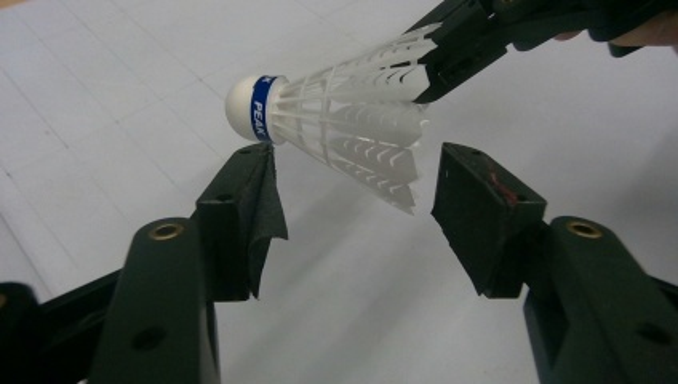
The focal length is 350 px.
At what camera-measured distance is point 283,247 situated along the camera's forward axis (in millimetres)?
181

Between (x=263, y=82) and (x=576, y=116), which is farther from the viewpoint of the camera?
(x=576, y=116)

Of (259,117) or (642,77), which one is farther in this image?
(642,77)

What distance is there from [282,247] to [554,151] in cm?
19.8

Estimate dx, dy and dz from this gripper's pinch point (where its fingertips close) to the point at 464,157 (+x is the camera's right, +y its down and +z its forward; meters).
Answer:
(0.030, -0.005, -0.012)

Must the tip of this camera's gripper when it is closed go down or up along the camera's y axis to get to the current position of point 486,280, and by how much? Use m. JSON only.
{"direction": "down", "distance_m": 0.026}

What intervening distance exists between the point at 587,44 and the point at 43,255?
0.437 m

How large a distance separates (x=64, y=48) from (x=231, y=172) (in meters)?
0.240

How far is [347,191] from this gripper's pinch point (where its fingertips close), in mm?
97

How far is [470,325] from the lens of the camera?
17.1 centimetres

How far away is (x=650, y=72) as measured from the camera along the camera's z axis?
0.303 metres

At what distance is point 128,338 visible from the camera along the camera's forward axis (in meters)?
0.052

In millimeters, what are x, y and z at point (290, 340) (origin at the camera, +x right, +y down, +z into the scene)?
(-22, 67, 158)

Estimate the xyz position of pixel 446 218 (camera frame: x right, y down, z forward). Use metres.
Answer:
(0.032, 0.008, 0.104)

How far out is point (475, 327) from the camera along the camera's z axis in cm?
17.0

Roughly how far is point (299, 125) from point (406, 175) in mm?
41

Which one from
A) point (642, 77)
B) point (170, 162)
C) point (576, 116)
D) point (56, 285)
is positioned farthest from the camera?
point (642, 77)

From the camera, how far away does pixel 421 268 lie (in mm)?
184

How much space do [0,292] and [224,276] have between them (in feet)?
0.131

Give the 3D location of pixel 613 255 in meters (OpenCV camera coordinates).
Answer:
(0.053, 0.012, 0.066)

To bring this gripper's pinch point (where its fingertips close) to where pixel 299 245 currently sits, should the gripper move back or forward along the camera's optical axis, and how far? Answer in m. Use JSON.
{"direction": "forward", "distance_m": 0.075}

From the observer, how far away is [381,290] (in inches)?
6.89

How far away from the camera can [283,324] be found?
0.161 meters

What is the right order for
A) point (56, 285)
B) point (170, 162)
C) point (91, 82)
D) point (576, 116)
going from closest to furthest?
1. point (56, 285)
2. point (170, 162)
3. point (91, 82)
4. point (576, 116)

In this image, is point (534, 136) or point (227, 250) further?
point (534, 136)

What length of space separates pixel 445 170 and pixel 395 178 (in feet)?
0.051

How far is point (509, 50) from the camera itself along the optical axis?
0.298m
